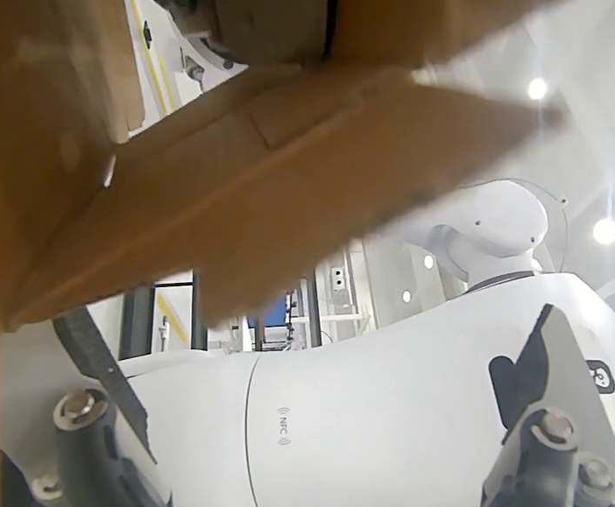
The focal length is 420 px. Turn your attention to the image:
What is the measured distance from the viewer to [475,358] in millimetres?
399

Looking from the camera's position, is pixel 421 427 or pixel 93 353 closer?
pixel 93 353

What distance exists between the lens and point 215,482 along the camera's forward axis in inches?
16.19

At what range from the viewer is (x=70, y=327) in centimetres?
9.7

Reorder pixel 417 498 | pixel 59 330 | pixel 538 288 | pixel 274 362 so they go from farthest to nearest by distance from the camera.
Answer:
pixel 274 362
pixel 538 288
pixel 417 498
pixel 59 330

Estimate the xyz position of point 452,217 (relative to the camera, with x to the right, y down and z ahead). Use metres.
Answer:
(0.186, -0.046, 0.537)

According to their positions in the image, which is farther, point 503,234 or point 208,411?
point 503,234

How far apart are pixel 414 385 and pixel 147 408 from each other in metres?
0.294

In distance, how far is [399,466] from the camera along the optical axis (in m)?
0.387

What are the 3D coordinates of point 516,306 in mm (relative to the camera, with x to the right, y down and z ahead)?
(212, 53, 413)

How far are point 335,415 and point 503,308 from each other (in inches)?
8.02

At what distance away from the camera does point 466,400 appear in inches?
15.13

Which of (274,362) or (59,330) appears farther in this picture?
(274,362)

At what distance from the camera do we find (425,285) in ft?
17.008

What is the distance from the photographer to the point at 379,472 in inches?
15.43

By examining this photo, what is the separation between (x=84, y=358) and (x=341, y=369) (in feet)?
1.269

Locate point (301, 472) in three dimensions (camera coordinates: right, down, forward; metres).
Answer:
(-0.006, 0.221, 0.407)

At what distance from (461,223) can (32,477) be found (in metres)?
0.527

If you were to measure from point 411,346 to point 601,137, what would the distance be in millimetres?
4892

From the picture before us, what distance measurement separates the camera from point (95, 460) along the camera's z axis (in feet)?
0.230

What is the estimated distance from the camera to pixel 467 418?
0.376 meters

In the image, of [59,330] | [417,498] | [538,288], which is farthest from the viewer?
[538,288]

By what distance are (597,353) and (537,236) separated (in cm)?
19.5
